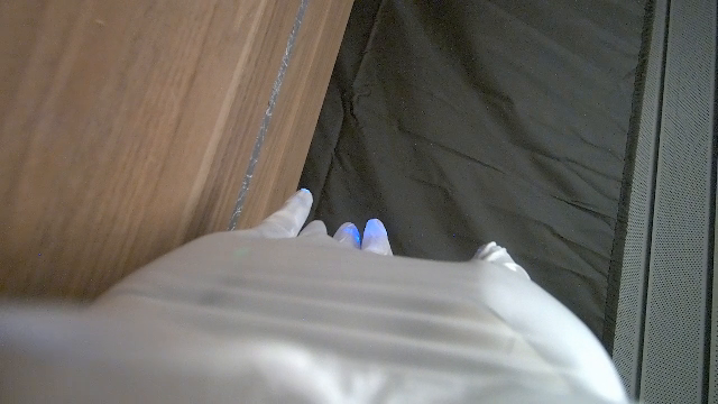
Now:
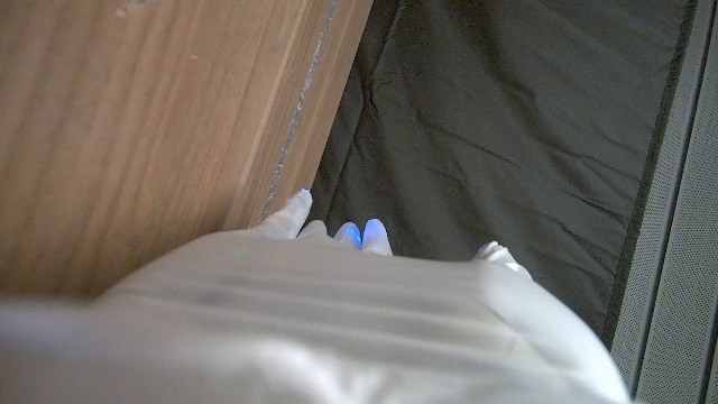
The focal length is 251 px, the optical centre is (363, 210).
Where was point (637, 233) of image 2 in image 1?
[624, 234]
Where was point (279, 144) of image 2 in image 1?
[246, 151]
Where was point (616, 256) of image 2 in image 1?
[606, 257]
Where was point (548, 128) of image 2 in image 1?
[528, 134]
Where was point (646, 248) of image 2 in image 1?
[632, 249]
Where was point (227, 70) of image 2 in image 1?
[159, 50]
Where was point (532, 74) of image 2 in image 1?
[508, 82]
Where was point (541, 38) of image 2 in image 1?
[514, 49]
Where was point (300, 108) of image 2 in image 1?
[269, 113]
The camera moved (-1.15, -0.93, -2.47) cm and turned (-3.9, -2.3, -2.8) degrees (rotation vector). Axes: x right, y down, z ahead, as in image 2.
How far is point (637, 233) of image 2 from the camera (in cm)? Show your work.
Match in image 1: (624, 234)
Lens distortion: small
Corrected for the turn = (624, 234) rotated by (3.9, 2.3, 2.8) degrees = (643, 231)
Disparity in x = 643 - 637 = 6 px, too small to triangulate
Depth by eye: about 64.6 cm
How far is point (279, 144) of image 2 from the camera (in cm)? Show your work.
Match in image 1: (246, 151)
Lens distortion: small
Corrected for the turn = (246, 151) rotated by (3.9, 2.3, 2.8) degrees = (259, 128)
Disparity in x = 259 - 279 = -20 px
Pixels from centre = 259 - 363 = -104 px
Depth = (focal length * move right - pixels from centre * move ahead) / disparity = (251 * (-1.15) - (-104) * (-2.47)) / (-20) = (-288.65 - 256.88) / (-20) = -545.53 / (-20) = 27.3 cm
